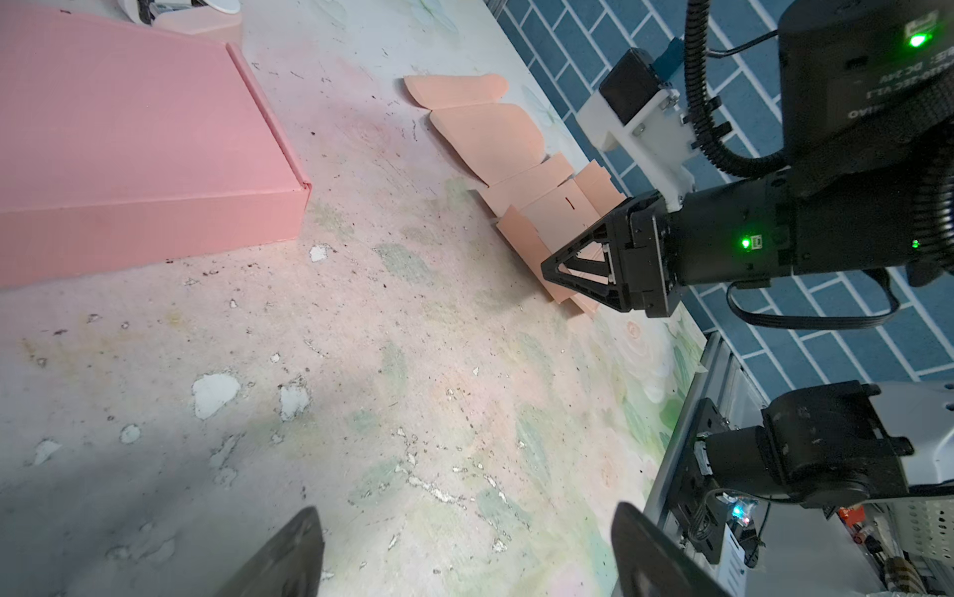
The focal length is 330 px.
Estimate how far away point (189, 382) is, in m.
0.16
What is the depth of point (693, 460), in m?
0.37
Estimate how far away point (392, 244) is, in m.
0.27
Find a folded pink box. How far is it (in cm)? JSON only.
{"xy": [128, 144], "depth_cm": 15.0}
